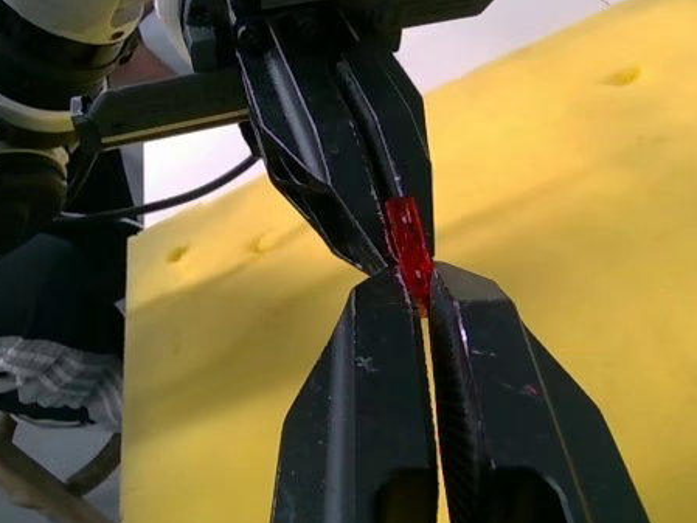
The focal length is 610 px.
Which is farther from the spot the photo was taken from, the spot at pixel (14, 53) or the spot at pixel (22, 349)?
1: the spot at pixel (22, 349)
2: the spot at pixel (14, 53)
1
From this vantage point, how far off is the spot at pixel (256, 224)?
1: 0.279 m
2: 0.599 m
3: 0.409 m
3
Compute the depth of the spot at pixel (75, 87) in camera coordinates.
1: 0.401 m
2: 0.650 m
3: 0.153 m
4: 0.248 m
4
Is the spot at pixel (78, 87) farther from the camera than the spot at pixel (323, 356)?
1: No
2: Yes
2
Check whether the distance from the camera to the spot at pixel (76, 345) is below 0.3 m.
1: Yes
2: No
2
